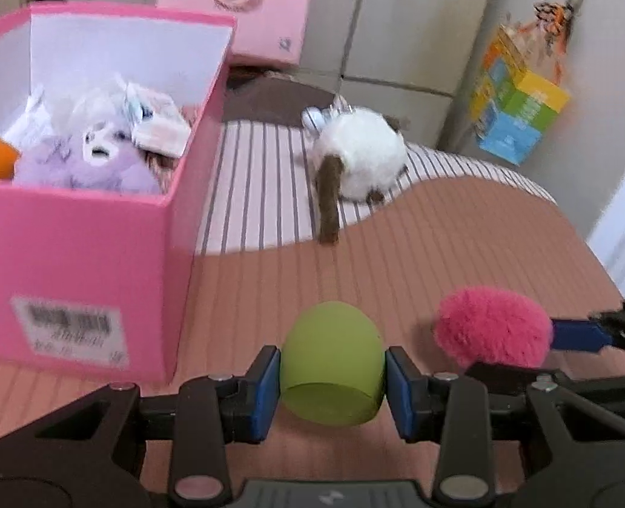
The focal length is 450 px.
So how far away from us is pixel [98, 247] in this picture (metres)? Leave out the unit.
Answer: 0.141
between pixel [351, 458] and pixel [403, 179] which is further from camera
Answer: pixel [403, 179]
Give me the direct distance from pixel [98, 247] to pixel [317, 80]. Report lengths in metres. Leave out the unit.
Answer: 1.043
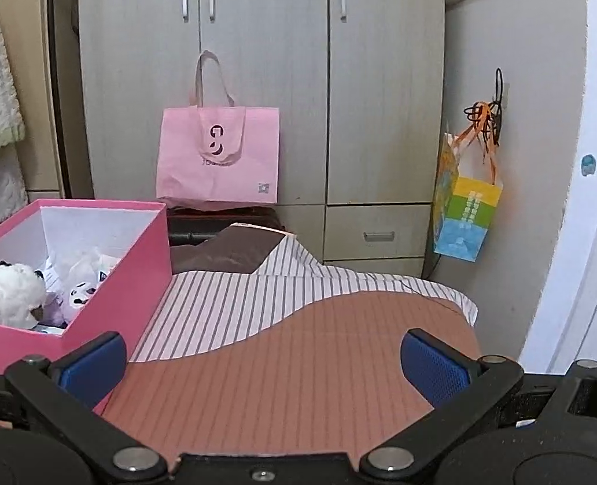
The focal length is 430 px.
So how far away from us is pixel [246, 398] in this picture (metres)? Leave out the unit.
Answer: 0.383
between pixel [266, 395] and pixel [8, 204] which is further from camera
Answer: pixel [8, 204]
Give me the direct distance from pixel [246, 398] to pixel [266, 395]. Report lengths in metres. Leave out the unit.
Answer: 0.020
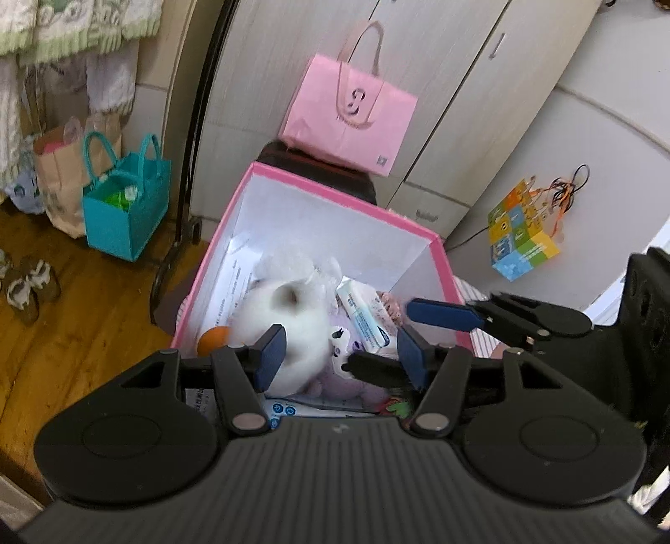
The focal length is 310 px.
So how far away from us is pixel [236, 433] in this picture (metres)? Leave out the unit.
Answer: 0.057
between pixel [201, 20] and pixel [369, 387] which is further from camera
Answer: pixel [201, 20]
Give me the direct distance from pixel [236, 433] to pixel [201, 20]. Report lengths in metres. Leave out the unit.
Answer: 1.132
